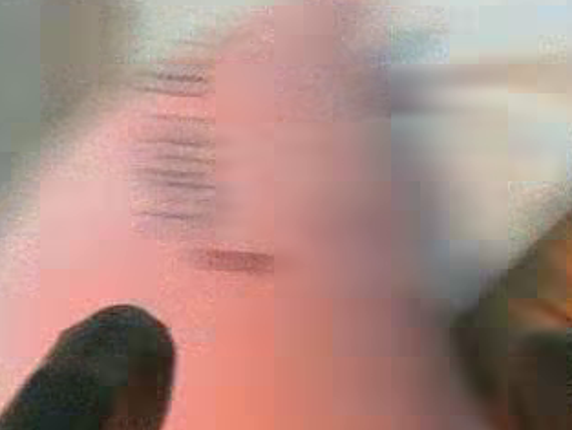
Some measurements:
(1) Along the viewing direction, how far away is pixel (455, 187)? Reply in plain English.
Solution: 27.9 cm.
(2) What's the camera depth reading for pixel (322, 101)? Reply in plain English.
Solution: Looks like 23.1 cm.
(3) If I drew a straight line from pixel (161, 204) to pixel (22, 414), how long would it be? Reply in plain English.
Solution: Around 14.3 cm, point to point.
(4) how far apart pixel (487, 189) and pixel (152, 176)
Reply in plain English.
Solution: Around 12.0 cm.
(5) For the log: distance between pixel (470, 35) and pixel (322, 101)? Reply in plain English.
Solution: Estimated: 10.3 cm.
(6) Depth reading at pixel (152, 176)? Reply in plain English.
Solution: It's about 21.8 cm away.
